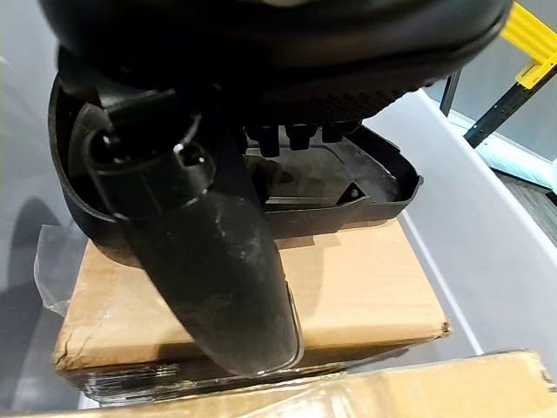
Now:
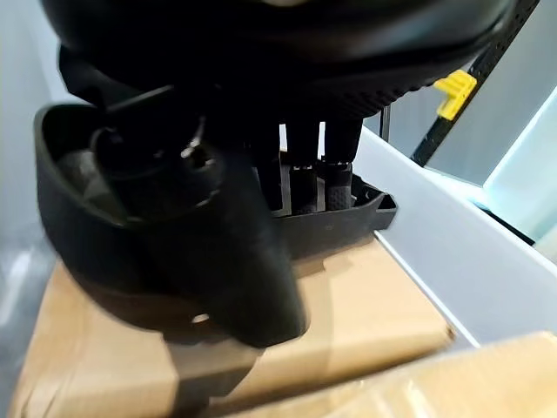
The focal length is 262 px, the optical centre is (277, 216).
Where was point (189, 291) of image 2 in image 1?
on the gripper
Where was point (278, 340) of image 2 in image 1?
on the gripper
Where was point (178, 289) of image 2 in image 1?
on the gripper
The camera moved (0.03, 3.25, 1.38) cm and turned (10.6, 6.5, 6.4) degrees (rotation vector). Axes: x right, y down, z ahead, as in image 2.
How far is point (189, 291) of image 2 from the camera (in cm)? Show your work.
Same point in image 1: it moves with the camera, so can't triangulate
Depth ~ 7.0 cm
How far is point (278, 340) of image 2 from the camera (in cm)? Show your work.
Same point in image 1: it moves with the camera, so can't triangulate
Depth ~ 8.7 cm
